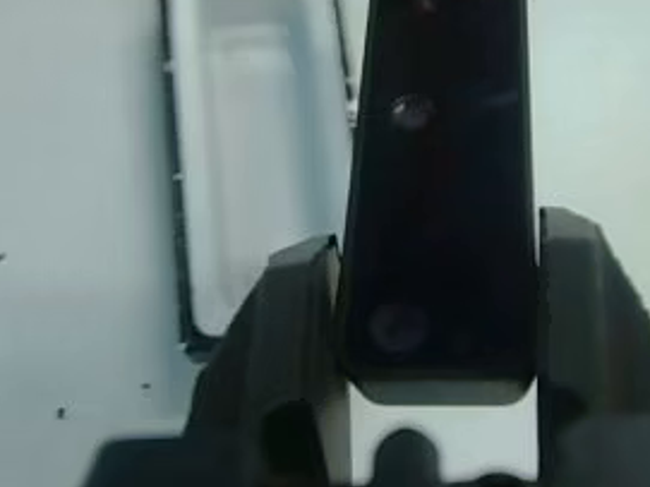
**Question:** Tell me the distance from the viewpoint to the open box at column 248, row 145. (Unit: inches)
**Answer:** 8.2 in.

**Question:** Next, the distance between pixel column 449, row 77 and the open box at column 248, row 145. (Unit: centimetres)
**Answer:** 10.6 cm.

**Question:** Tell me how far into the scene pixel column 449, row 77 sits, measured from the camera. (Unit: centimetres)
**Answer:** 11.1 cm.

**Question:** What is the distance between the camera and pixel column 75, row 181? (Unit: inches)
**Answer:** 8.1 in.

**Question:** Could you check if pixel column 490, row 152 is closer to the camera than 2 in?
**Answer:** No.

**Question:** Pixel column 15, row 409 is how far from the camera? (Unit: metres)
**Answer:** 0.188 m.

